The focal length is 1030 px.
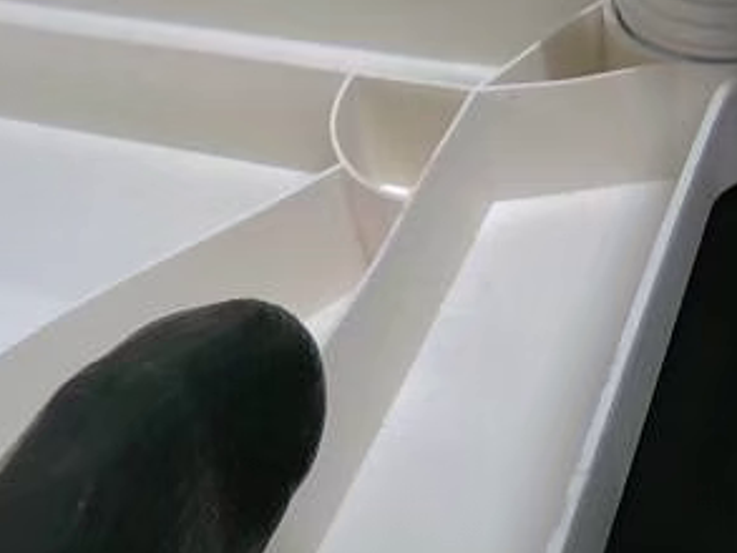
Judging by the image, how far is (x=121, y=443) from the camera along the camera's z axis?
7.1 centimetres

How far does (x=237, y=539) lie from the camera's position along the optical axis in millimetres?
85

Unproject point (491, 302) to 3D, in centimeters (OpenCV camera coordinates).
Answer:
(2.7, 0.6, 22.4)

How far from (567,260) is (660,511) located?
59 millimetres

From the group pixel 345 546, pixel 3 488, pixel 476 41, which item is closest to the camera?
pixel 3 488

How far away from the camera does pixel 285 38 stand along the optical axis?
0.939ft

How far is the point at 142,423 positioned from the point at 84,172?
0.769 feet

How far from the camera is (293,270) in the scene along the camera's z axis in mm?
242

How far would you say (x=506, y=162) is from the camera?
0.241 m

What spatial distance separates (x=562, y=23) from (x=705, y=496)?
122 millimetres

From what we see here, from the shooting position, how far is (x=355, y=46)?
28.2 cm

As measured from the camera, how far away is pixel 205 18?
0.291 metres

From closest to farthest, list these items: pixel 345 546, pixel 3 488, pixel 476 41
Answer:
1. pixel 3 488
2. pixel 345 546
3. pixel 476 41

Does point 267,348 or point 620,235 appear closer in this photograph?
point 267,348

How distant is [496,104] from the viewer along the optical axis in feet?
0.771

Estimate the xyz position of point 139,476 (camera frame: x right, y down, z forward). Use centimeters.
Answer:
(-1.5, 1.3, 7.0)

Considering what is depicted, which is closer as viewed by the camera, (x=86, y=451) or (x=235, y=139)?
(x=86, y=451)

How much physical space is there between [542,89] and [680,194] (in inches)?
1.79

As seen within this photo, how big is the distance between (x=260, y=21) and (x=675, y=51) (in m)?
0.116

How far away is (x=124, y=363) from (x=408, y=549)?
0.115m

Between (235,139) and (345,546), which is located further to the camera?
(235,139)

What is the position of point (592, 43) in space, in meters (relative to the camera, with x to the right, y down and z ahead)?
(0.055, -0.058, 0.249)

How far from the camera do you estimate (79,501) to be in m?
0.067
